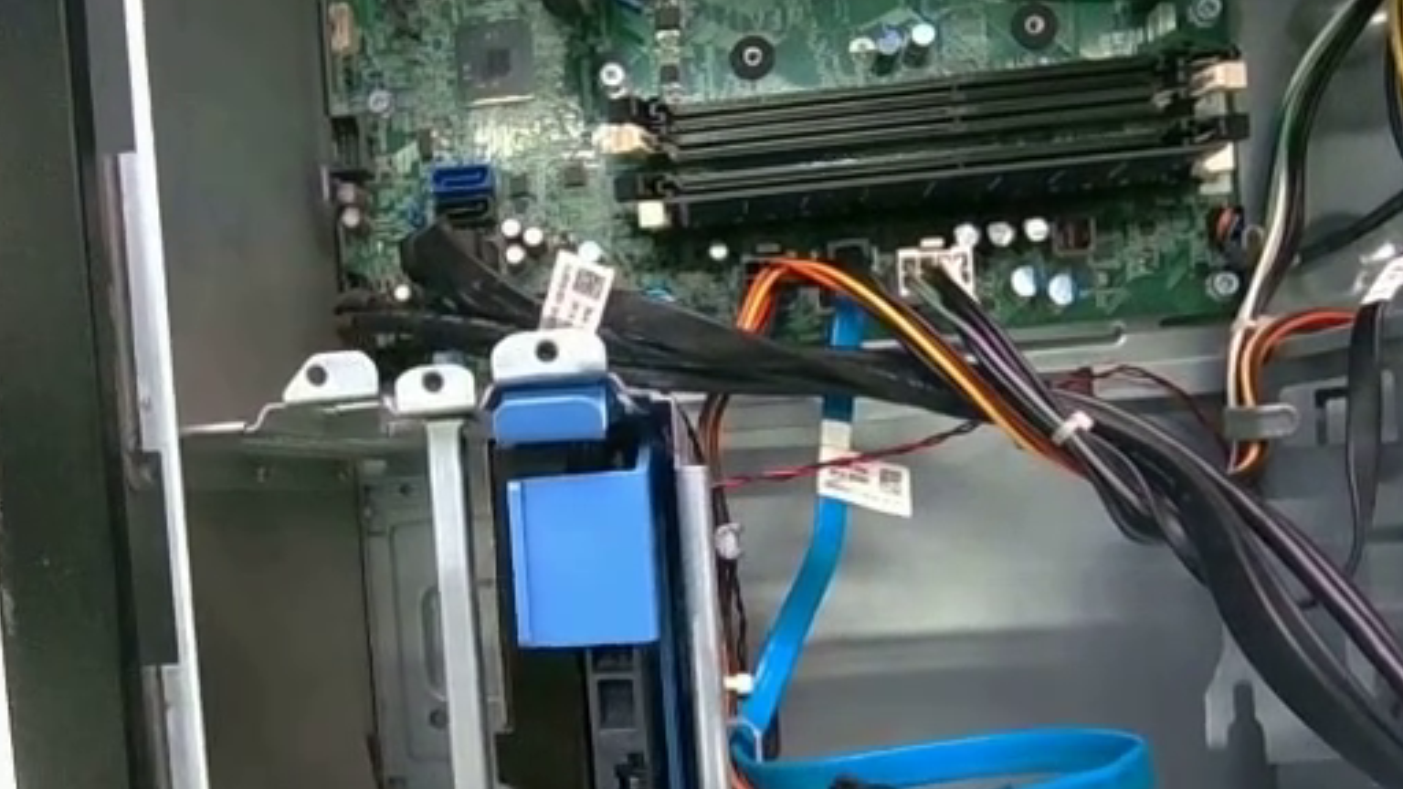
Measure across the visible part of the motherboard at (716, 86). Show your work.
Actual size ≈ 24.1 cm
Opposite edges: (330, 86), (1242, 86)
Size in pixels = 1242 − 330 = 912 px
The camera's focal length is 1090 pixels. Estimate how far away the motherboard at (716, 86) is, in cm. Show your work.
Depth = focal length × actual size ÷ size in pixels = 1090 × 24.1 ÷ 912 = 28.8 cm
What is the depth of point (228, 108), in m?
0.236
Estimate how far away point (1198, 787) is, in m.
0.307
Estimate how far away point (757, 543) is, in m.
0.320
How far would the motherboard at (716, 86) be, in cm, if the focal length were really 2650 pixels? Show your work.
Depth = focal length × actual size ÷ size in pixels = 2650 × 24.1 ÷ 912 = 70.0 cm
